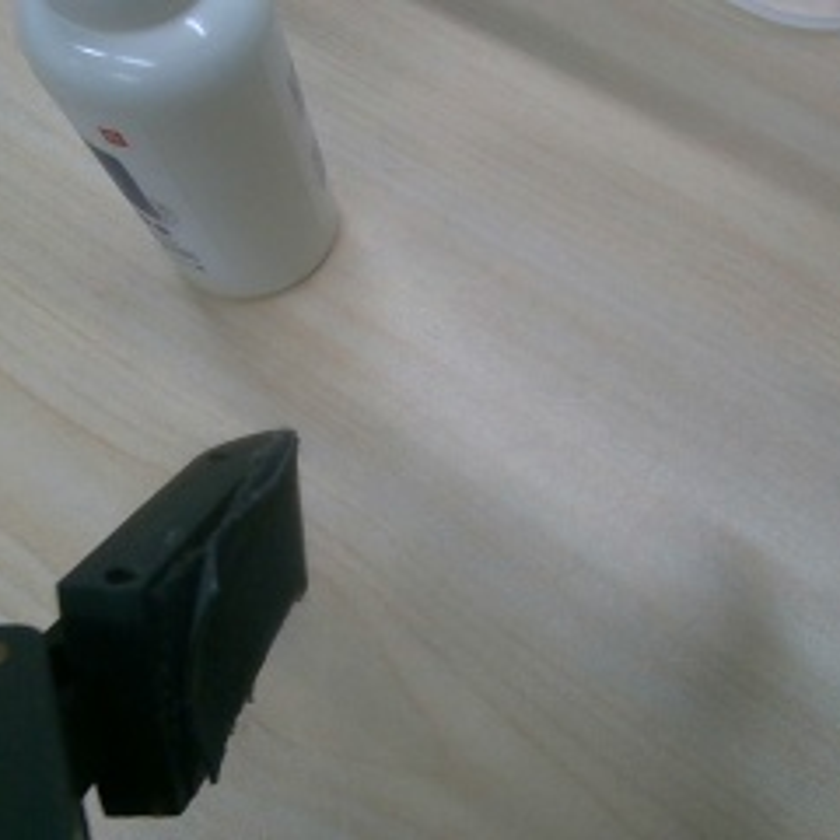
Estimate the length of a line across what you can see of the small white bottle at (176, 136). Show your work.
Real size: about 2.8 cm
Edges: (101, 160), (302, 98)
Size in pixels = sqrt((302 - 101)^2 + (160 - 98)^2) = 210 px
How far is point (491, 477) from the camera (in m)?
0.13
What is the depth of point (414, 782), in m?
0.11
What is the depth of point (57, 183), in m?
0.14
